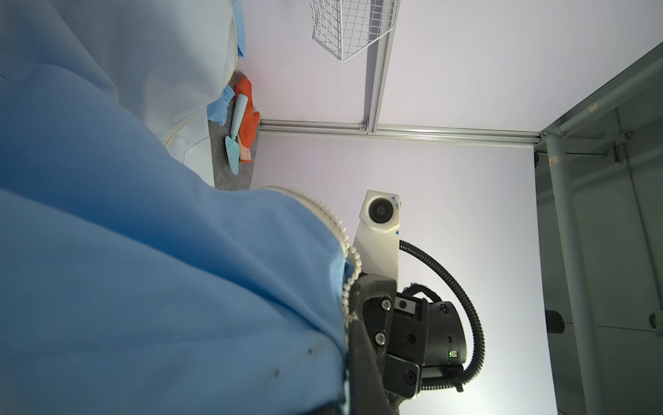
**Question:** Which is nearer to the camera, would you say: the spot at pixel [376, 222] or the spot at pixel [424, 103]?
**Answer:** The spot at pixel [376, 222].

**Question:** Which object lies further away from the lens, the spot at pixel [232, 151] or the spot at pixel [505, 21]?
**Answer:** The spot at pixel [232, 151].

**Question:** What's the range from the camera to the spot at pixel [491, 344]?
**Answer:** Approx. 67.2 centimetres.

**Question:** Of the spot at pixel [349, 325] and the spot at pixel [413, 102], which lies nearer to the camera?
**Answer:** The spot at pixel [349, 325].

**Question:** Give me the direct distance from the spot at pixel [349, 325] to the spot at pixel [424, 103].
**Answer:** Approx. 71.0 centimetres.

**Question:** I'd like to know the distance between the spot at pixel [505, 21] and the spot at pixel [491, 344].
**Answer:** Approx. 75.6 centimetres.

